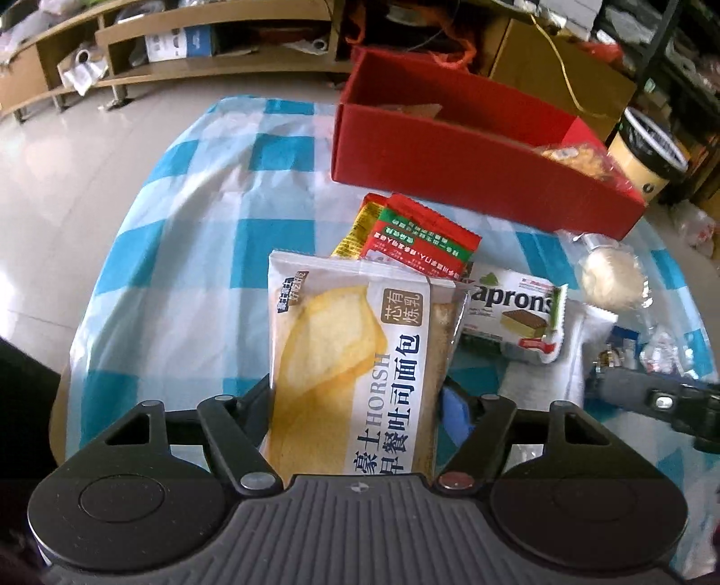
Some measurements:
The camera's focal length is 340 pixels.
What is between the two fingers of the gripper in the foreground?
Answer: A packaged bread with Chinese writing on its wrapper is between the gripper's fingers.
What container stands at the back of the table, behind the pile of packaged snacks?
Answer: An open red box stands behind the packaged snacks.
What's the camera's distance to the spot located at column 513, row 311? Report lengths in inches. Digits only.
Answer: 7.0
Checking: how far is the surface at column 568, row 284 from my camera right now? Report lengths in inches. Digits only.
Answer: 9.4
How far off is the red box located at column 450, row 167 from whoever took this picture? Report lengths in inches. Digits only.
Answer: 8.9
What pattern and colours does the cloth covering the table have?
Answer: The tablecloth has a blue and white checked pattern.
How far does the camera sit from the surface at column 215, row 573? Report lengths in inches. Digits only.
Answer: 1.3
